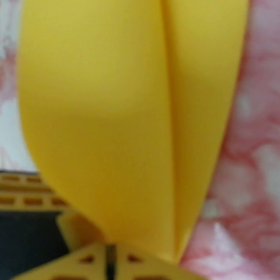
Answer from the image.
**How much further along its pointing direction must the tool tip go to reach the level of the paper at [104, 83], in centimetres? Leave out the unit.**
2.1

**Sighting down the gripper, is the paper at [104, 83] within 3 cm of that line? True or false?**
false

